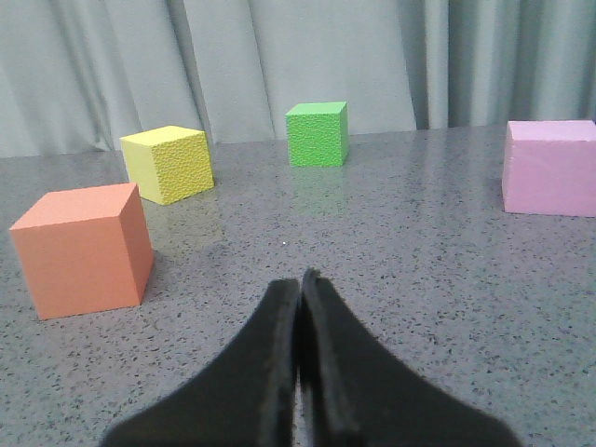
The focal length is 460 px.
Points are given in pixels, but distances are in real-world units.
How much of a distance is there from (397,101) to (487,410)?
0.477 metres

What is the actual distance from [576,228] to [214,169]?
36.8cm

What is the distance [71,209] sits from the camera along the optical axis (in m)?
0.279

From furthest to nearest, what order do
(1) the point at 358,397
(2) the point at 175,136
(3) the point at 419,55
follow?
(3) the point at 419,55, (2) the point at 175,136, (1) the point at 358,397

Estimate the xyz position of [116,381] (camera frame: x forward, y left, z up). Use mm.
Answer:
(226, 89, -88)

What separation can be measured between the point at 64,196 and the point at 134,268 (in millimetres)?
72

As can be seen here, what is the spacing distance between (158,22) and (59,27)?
14.0cm

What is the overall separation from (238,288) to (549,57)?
1.742 feet

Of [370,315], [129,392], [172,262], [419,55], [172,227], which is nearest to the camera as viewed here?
[129,392]

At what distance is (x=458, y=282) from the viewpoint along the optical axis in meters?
0.279

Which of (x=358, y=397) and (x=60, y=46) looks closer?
(x=358, y=397)

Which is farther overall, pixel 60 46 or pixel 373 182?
pixel 60 46

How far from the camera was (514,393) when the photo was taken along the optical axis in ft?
0.653

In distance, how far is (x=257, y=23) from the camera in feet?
1.968

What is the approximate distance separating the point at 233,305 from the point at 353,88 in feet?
1.367

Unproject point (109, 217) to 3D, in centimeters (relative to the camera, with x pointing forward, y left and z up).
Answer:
(26.2, 10.8, -0.8)

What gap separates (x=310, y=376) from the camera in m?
0.094

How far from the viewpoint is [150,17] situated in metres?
0.586

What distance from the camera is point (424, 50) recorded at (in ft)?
1.986

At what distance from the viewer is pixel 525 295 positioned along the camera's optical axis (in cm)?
26.2

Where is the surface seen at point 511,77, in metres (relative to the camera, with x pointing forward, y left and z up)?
(0.637, -0.295, 0.173)

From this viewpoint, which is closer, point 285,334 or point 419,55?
point 285,334

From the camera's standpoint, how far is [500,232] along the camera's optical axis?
33.5cm
